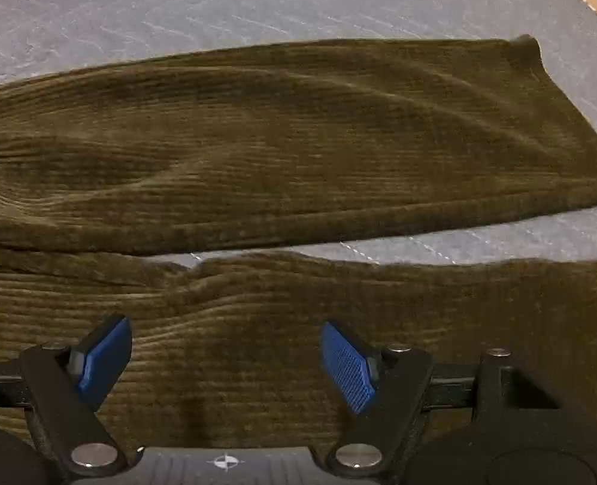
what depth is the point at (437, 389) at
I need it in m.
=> 0.089 m
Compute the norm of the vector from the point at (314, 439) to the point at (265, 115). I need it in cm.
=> 25.7 cm
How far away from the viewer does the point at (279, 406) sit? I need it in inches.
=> 9.4 in
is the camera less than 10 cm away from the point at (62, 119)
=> no
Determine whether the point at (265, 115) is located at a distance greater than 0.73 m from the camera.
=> no
